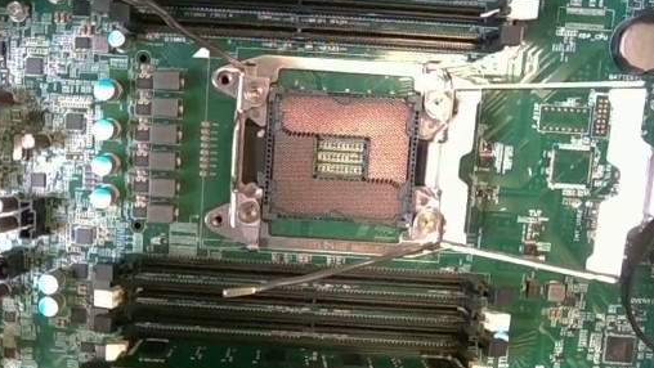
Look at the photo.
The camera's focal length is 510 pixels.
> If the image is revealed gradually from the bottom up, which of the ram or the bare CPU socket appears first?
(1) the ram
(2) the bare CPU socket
1
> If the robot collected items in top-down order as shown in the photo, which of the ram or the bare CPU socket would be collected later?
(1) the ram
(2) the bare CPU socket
1
